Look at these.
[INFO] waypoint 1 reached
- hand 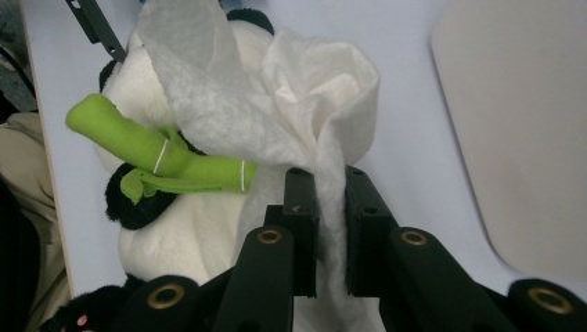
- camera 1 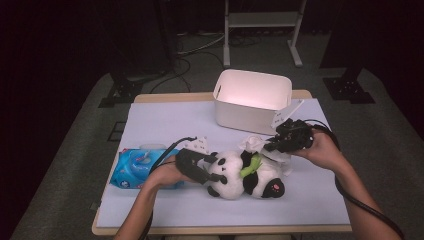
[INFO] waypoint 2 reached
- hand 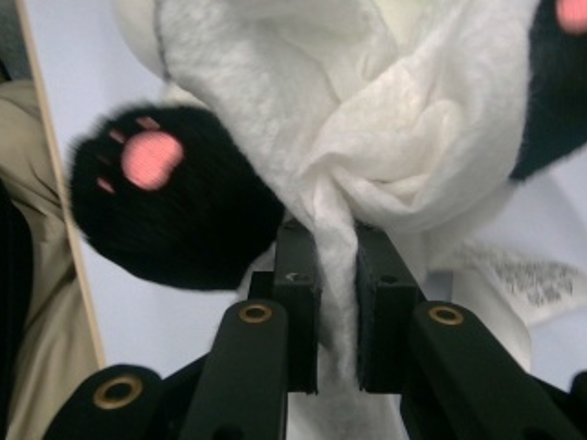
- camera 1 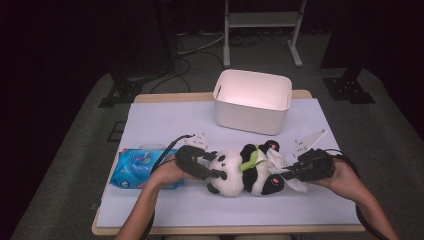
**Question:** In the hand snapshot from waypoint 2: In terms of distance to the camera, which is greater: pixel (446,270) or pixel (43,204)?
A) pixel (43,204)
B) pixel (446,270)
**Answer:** A

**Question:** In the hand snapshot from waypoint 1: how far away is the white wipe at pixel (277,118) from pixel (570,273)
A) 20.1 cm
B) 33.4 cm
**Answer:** A

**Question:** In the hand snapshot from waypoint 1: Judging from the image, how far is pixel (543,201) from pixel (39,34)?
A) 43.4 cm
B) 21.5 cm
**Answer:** A

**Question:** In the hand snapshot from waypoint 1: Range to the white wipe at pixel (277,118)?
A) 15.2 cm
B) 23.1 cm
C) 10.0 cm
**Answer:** C

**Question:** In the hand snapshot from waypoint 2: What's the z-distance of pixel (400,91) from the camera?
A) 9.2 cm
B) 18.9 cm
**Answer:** A

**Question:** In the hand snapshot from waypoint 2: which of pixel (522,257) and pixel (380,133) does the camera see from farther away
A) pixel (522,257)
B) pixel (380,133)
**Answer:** A

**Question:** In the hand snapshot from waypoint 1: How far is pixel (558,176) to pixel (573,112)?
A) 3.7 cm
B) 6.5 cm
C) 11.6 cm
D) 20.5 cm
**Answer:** A

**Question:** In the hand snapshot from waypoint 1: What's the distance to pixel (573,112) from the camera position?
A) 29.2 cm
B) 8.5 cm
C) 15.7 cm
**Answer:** C

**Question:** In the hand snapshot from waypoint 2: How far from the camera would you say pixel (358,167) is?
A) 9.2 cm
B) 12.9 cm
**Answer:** A

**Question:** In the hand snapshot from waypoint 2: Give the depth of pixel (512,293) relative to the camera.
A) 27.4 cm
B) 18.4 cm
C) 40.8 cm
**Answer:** B

